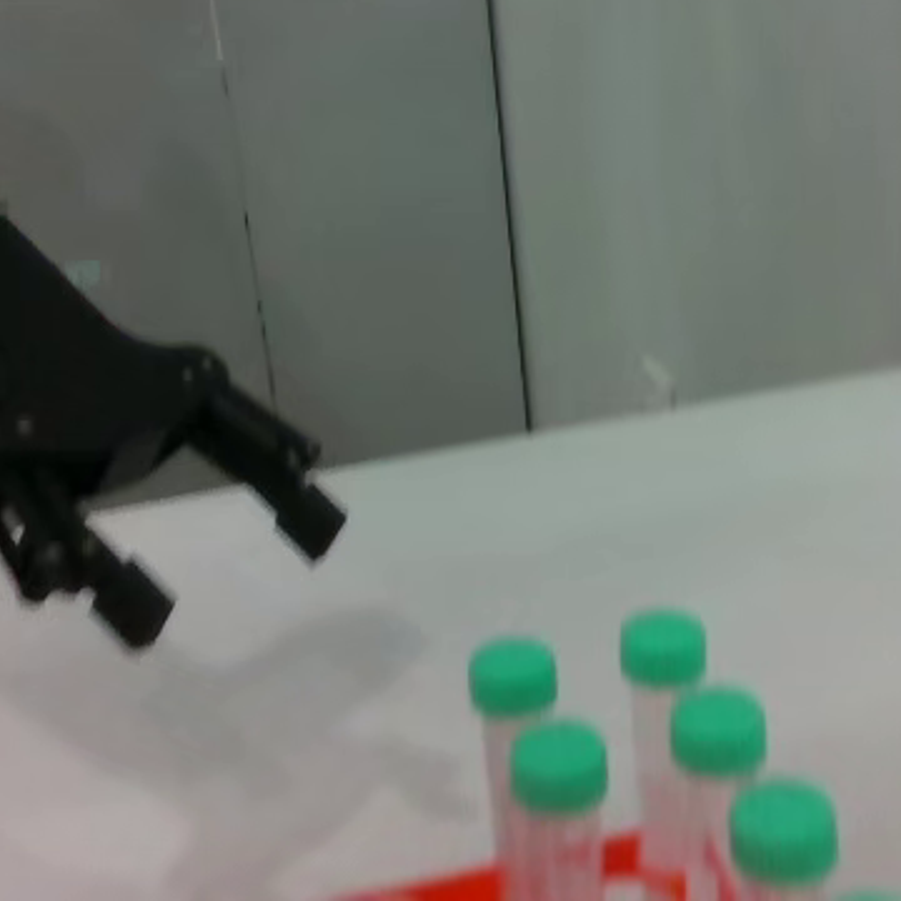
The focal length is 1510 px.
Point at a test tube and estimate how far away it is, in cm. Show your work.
Pixel: (782, 819)
Edges: (732, 840), (837, 840)
Apparent span = 837 - 732 = 105 px
True span ≈ 2.0 cm
Distance from the camera = focal length * true span / apparent span = 1510 * 2.0 / 105 = 28.8 cm
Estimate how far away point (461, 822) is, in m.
0.481
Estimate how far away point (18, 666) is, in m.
0.588
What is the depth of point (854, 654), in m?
0.555
